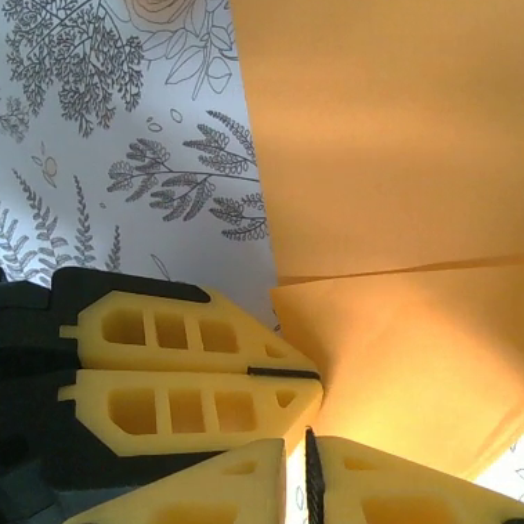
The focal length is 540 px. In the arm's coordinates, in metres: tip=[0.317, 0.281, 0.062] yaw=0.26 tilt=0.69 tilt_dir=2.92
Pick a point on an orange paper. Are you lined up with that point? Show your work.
Orange paper: at (474, 93)
Spot straight below the gripper: (410, 379)
Gap right in the image: about 0.013 m
Gap up in the image: about 0.066 m
Image right, in the arm's axes = (cos(yaw), sin(yaw)) = (cos(0.26), sin(0.26)) = (0.966, 0.257)
Image up, in the arm's axes = (-sin(yaw), cos(yaw)) = (-0.257, 0.966)
Move = gap right * image right + gap up * image up = 0.013 * (0.966, 0.257) + 0.066 * (-0.257, 0.966) = (-0.004, 0.067) m
New position = tip + move = (0.317, 0.281) + (-0.004, 0.067) = (0.313, 0.348) m
Length of the move = sqrt((-0.004)^2 + 0.067^2) = 0.067 m
Lined up (within 0.02 m)? 0.067 >= 0.02, so no
